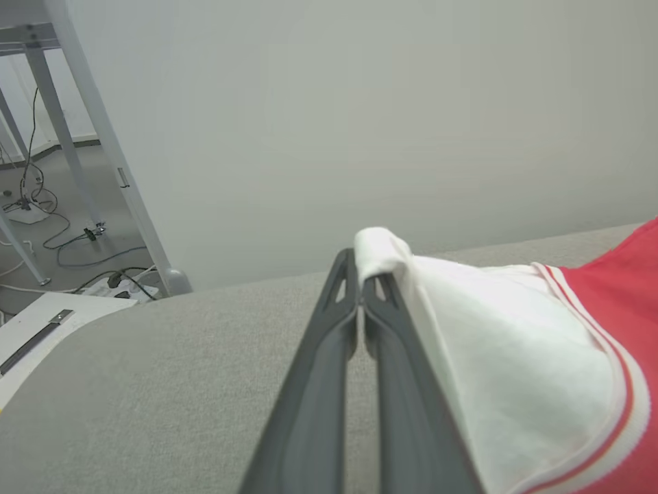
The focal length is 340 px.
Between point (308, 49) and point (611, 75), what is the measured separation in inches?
19.18

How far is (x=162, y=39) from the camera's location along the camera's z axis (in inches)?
18.19

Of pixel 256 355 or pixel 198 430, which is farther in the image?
pixel 256 355

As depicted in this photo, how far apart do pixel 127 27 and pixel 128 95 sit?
91mm

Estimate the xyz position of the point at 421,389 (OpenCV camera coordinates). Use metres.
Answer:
(0.018, 0.027, 0.063)

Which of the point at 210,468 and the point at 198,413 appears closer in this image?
the point at 210,468

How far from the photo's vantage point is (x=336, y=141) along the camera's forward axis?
1.789ft

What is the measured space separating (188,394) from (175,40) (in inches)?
18.07

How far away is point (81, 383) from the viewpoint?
0.324 m

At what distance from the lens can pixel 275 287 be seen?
1.353 feet

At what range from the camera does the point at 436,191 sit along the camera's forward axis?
0.599m

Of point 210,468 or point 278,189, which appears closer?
point 210,468

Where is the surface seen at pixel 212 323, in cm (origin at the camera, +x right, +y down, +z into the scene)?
(-12.3, 8.1, 36.5)

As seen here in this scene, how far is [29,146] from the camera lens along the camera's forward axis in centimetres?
200.3

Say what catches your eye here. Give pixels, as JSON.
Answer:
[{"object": "white sleeve", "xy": [383, 251]}]

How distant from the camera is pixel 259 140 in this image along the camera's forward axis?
0.542m

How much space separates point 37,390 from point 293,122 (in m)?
0.452

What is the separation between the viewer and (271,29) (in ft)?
1.504
